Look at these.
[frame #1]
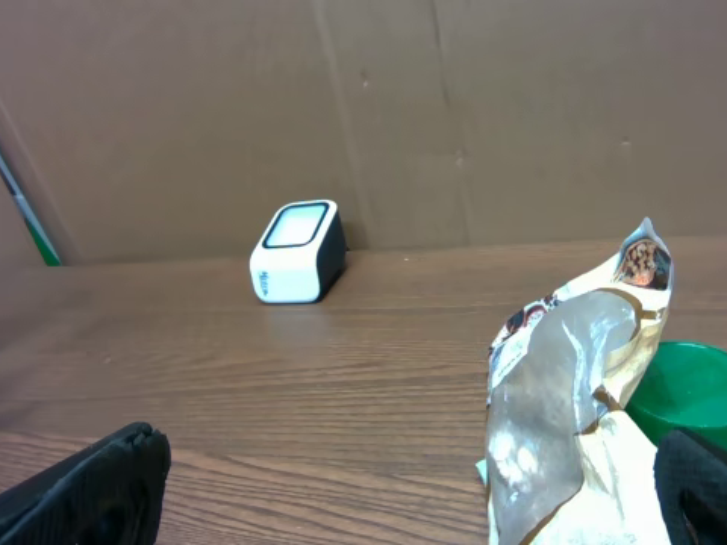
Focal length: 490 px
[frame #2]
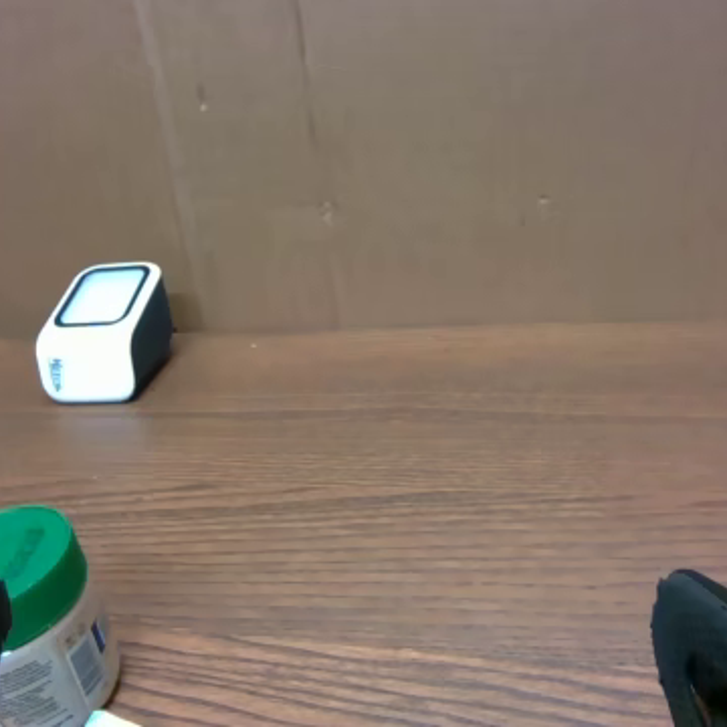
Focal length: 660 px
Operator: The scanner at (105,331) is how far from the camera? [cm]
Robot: 54.8
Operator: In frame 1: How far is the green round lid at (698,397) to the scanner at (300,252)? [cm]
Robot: 43.6
